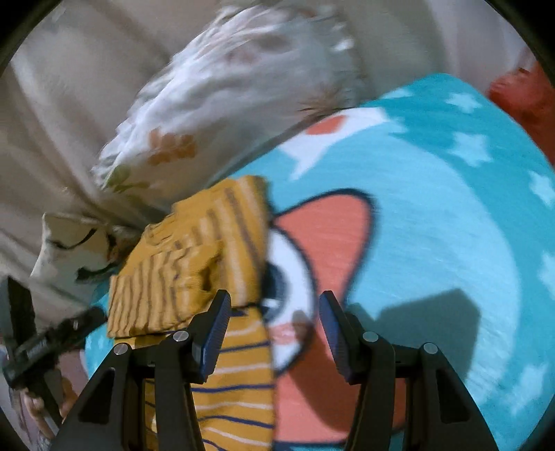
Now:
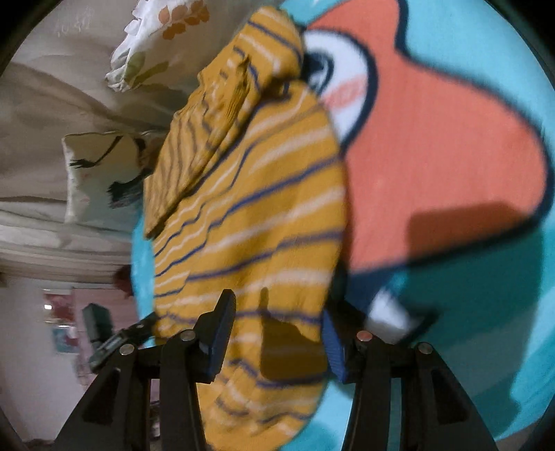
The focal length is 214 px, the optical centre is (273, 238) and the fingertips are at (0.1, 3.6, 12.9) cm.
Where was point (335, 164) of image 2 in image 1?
[270, 391]
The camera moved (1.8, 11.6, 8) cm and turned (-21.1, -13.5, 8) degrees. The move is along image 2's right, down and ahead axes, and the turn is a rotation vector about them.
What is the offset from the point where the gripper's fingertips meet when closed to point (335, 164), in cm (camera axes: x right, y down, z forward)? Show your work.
Match in image 1: (270, 391)
Lens distortion: too large to triangulate
Depth ≈ 11.7 cm
Right of the camera ≈ 3.7 cm
Down from the camera ≈ -4.4 cm
From the fingertips = (right, down, depth) - fingertips = (3.7, -4.4, 11.7) - (0.1, 3.6, 12.9) = (3.6, -8.0, -1.2) cm
Between the fingers? no
